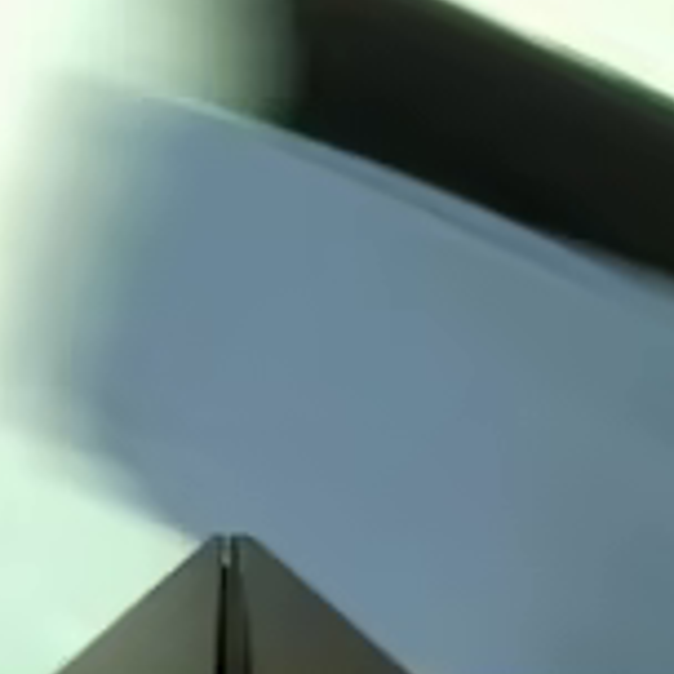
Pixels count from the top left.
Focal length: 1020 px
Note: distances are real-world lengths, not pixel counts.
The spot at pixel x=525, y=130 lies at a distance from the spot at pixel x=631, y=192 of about 1.7 in.
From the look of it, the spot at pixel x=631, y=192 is 14.6 in from the camera.
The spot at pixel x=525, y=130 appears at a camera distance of 14.9 in.
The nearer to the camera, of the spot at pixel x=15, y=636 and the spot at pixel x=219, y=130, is the spot at pixel x=219, y=130.
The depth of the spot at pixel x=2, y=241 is 18.3 in.
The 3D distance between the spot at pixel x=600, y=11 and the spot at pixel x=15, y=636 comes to 15.5 in.
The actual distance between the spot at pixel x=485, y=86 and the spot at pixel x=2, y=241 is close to 9.1 in.
